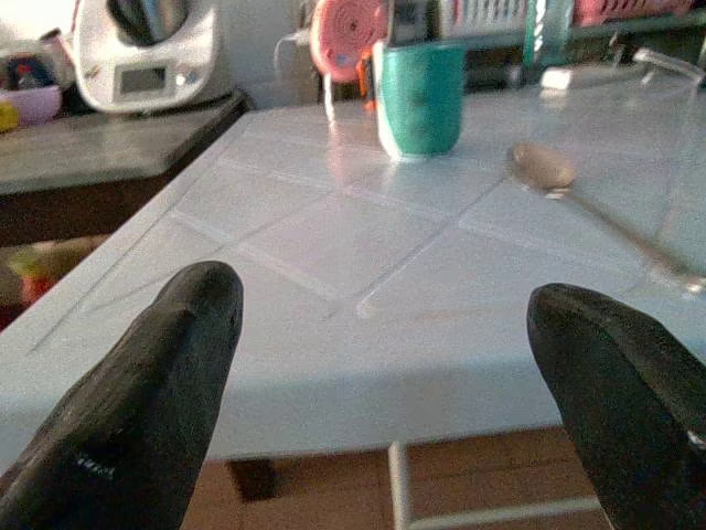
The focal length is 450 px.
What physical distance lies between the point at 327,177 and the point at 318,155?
79 millimetres

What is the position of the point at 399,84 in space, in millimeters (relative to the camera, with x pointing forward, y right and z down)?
(368, 36, -150)

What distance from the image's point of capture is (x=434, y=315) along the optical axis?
0.609 ft

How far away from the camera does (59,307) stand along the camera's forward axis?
0.707ft

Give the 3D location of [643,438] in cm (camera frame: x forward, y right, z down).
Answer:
(6.5, 4.2, 2.5)

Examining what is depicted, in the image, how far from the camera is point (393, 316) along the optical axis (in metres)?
0.186

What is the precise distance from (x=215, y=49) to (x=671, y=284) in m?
0.886

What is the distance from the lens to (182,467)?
7.2 centimetres

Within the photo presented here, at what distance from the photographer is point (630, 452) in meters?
0.067

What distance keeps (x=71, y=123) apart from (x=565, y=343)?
106.0cm

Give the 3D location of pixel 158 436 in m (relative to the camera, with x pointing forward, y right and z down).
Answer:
(0.062, -0.028, 0.024)

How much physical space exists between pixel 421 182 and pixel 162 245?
0.623ft

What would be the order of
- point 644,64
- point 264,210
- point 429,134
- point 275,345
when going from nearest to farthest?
point 275,345 → point 264,210 → point 429,134 → point 644,64

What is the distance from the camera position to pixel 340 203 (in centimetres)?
31.5

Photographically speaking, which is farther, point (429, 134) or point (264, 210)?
point (429, 134)

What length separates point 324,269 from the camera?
229 mm

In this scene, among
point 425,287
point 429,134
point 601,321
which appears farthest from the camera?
point 429,134

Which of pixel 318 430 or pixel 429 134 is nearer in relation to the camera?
pixel 318 430

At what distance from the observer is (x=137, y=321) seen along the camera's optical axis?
0.073 m

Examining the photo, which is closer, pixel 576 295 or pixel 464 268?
pixel 576 295

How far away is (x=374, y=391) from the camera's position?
173 millimetres

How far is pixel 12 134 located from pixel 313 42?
23.82 inches

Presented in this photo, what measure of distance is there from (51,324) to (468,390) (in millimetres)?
187
